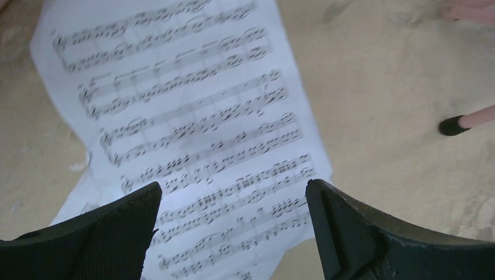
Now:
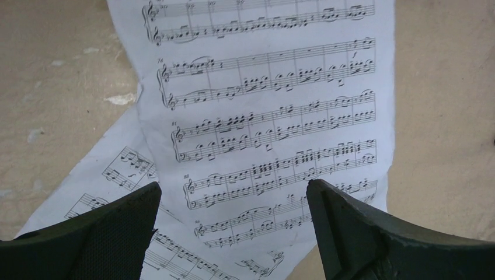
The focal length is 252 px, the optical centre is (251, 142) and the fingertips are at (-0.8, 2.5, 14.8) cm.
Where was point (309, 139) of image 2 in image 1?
[245, 166]
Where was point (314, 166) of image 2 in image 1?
[257, 189]
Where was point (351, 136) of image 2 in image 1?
[284, 156]
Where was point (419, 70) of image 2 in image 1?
[336, 84]
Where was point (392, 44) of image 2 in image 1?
[296, 70]
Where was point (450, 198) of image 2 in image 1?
[410, 192]
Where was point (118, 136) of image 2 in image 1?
[79, 196]
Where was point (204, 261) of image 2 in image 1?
out of view
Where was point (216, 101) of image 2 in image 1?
[154, 152]
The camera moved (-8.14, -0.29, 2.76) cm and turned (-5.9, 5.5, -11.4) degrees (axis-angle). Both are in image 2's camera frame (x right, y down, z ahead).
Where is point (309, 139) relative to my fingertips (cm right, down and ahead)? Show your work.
In image 1: (245, 166)
Lens distortion: small
Corrected for the turn = (245, 166) rotated by (5.9, -5.5, 11.4) degrees = (219, 136)
Disparity in x = 219 - 309 = -90 px
Pixels from centre = 219 - 251 = -32 px
Depth = (focal length × move right - pixels from centre × move ahead) / disparity = (252 × (-8.14) - (-32) × 2.76) / (-90) = (-2051.28 - (-88.32)) / (-90) = -1962.96 / (-90) = 21.8 cm
Right of the camera = (x - centre x) × depth / focal length = (309 - 251) × 21.8 / 252 = 5.0 cm
Down from the camera = (y - centre y) × depth / focal length = (139 - 142) × 21.8 / 252 = -0.3 cm
Offset = (right, down, depth) - fingertips = (5.0, -0.3, 21.8) - (-0.8, 2.5, 14.8) = (5.8, -2.8, 7.0) cm
If I closed now, would that point be between the fingertips? no
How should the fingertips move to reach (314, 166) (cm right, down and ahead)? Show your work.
In image 1: (257, 189)
Lens distortion: small
Corrected for the turn = (257, 189) rotated by (5.9, -5.5, 11.4) degrees = (226, 161)
Disparity in x = 226 - 314 = -88 px
Pixels from centre = 226 - 251 = -25 px
Depth = (focal length × move right - pixels from centre × move ahead) / disparity = (252 × (-8.14) - (-25) × 2.76) / (-88) = (-2051.28 - (-69)) / (-88) = -1982.28 / (-88) = 22.5 cm
Right of the camera = (x - centre x) × depth / focal length = (314 - 251) × 22.5 / 252 = 5.6 cm
Down from the camera = (y - centre y) × depth / focal length = (166 - 142) × 22.5 / 252 = 2.1 cm
Offset = (right, down, depth) - fingertips = (5.6, 2.1, 22.5) - (-0.8, 2.5, 14.8) = (6.4, -0.4, 7.7) cm
If I closed now, would that point be between the fingertips? no
